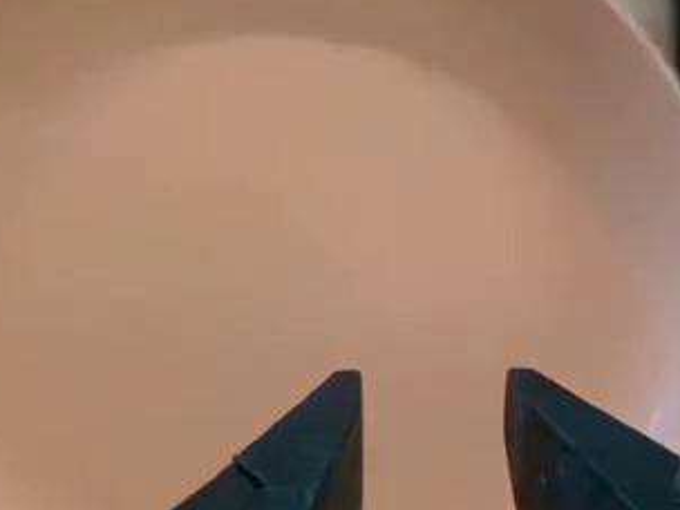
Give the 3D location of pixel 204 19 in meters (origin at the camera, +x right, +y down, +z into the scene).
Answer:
(-0.044, -0.077, 0.242)

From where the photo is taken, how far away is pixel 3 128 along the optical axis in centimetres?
22.9

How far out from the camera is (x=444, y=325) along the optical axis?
0.23 metres

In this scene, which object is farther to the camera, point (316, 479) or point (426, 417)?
point (426, 417)

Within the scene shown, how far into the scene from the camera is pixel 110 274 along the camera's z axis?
22.6 cm

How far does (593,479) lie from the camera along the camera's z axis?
0.236ft

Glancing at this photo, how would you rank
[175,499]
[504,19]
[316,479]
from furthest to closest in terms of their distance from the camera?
[504,19] > [175,499] > [316,479]

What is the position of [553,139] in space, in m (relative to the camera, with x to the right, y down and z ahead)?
(0.071, -0.038, 0.240)

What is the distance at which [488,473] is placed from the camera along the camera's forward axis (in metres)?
0.22

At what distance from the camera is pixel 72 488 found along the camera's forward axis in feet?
0.70

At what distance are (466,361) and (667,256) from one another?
69 mm

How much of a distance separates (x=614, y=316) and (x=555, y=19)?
0.314 ft

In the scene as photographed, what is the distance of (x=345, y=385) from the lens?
9.9 centimetres

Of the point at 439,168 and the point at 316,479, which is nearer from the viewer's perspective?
the point at 316,479

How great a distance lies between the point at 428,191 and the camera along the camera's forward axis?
0.24 m

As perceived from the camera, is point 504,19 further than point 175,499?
Yes

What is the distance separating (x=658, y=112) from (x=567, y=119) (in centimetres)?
3.0

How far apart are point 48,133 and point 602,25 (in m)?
0.17

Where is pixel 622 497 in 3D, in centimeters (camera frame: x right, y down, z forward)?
(2.6, 2.3, 6.6)

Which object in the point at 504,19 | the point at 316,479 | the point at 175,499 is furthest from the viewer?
the point at 504,19

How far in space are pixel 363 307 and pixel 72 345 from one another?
8.8 centimetres

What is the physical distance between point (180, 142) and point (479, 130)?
0.10m

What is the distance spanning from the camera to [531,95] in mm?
240
